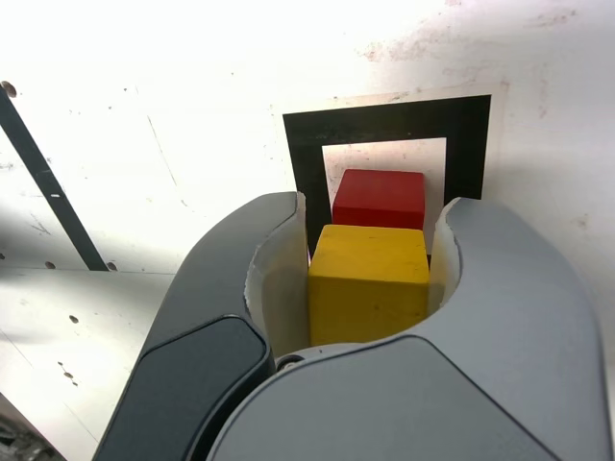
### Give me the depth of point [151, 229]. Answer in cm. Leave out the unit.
26.0

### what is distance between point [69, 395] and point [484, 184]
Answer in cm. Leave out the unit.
51.3

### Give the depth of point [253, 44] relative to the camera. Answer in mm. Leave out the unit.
176

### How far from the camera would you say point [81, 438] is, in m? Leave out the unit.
0.530

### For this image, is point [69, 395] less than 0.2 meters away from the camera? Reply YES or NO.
NO

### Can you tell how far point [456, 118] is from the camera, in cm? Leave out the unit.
17.3

